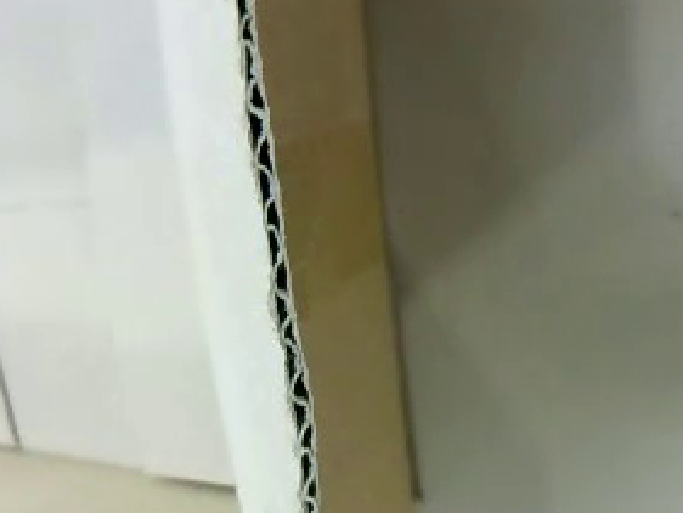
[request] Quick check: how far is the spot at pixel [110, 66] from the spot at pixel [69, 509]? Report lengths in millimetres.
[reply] 183
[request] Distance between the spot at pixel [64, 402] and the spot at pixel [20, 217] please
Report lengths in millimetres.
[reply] 89
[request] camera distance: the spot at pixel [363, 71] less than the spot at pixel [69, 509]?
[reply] yes
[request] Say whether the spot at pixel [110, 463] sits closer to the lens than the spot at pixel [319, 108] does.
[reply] no
